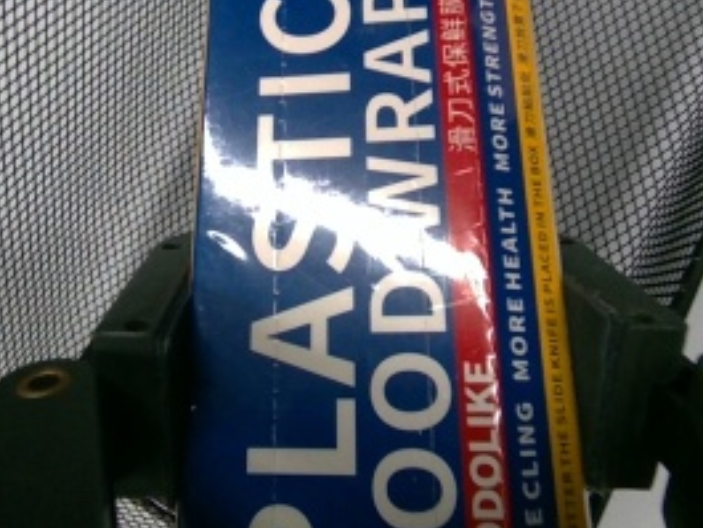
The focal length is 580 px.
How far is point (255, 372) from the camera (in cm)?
8.0
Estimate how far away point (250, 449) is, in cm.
7.7
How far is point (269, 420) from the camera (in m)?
0.078
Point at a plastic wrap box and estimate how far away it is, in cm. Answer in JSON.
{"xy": [378, 240], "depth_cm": 8.2}
